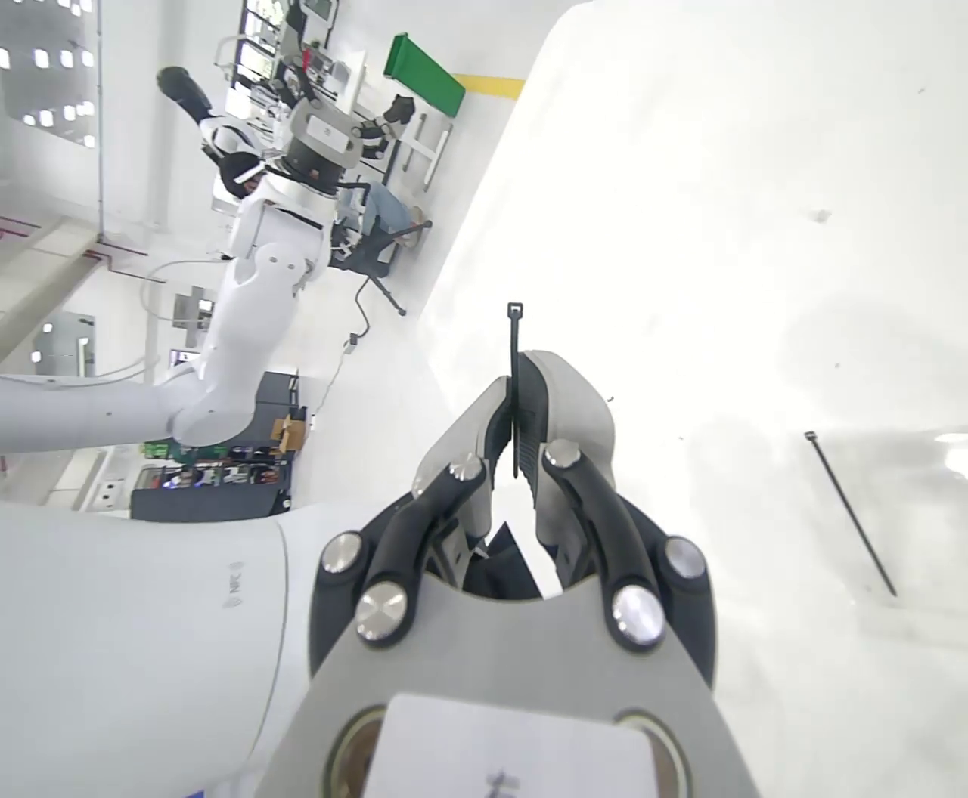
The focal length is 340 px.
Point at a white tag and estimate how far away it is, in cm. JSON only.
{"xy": [439, 746], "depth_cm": 4.3}
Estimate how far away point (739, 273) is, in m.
0.265
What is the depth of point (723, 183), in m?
0.285
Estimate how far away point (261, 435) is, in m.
4.059
